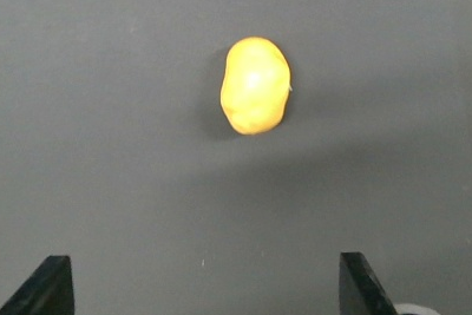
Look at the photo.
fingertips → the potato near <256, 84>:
278 mm
